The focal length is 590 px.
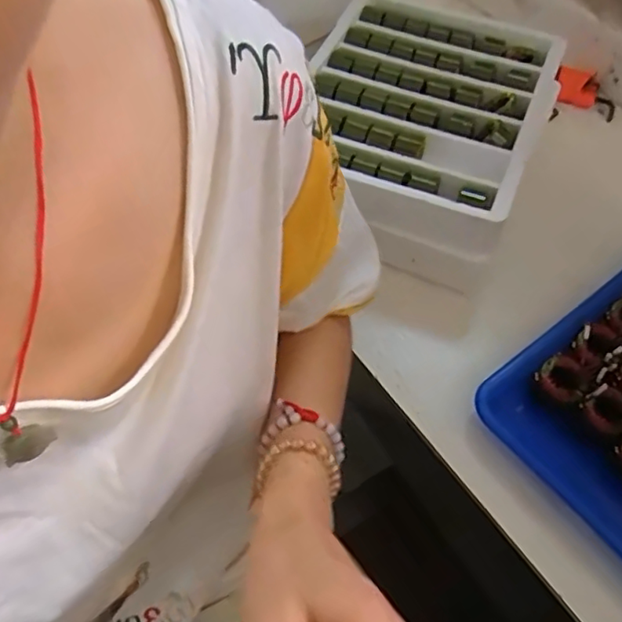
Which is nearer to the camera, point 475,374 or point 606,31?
point 475,374

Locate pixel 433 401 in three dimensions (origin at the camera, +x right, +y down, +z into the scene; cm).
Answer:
(11.1, 8.2, 52.9)

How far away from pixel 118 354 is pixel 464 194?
1.290ft

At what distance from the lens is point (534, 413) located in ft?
1.645

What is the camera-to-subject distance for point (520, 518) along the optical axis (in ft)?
1.519

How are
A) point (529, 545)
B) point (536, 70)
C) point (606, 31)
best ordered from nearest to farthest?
point (529, 545), point (536, 70), point (606, 31)

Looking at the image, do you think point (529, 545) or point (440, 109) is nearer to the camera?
point (529, 545)

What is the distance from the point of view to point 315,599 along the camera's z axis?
265mm

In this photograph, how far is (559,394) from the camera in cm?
49.5

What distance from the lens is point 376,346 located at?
0.556 metres

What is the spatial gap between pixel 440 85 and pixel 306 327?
365 mm

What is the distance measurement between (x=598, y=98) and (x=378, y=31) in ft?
0.983

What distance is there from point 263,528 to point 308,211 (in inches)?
6.71

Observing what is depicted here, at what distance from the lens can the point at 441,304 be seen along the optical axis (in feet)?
1.926

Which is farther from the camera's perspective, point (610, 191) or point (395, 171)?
point (610, 191)

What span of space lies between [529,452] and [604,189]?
14.57 inches

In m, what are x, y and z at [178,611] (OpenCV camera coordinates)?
(-0.113, 0.256, 0.499)

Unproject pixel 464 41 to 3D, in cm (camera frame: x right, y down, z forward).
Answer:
(17.8, -31.1, 68.4)

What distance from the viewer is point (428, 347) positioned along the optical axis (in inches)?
22.10

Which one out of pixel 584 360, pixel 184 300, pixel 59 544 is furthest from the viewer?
pixel 584 360

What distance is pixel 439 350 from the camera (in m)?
0.561

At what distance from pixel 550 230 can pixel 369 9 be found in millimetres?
340

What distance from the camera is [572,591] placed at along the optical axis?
43.3 cm
